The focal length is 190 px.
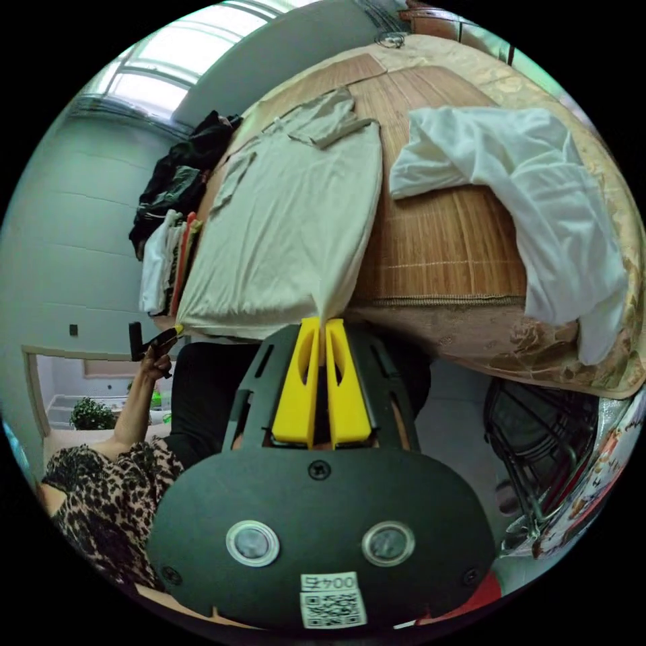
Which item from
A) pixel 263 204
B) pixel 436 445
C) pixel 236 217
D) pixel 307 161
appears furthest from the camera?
pixel 436 445

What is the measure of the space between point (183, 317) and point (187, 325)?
0.138 feet

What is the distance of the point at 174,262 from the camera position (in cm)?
57.6

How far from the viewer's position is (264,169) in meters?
0.404

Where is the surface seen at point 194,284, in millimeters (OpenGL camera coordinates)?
(-453, 151, -544)

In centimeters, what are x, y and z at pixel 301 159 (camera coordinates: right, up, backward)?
(-5.5, 38.5, -32.5)

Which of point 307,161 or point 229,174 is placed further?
point 229,174

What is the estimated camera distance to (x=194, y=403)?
1.373ft

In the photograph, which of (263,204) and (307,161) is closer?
(307,161)

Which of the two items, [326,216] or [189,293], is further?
[189,293]

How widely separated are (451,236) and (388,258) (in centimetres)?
8.1

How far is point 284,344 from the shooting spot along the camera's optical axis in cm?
9.6

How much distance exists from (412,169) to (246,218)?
15.70 inches

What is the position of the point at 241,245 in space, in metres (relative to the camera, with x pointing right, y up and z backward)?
(-0.201, 0.196, -0.399)

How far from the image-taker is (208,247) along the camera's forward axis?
1.738 ft

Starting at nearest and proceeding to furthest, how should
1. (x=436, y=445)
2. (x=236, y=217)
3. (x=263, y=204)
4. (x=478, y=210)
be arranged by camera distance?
(x=478, y=210), (x=263, y=204), (x=236, y=217), (x=436, y=445)

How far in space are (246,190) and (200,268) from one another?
0.295m

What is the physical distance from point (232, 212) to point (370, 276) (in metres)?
0.503

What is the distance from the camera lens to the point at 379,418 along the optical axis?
0.064 m

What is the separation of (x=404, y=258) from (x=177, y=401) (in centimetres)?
66.7

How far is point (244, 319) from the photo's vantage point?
37.6 centimetres

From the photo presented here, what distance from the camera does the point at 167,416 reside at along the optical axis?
2.120m

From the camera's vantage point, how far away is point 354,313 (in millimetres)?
238
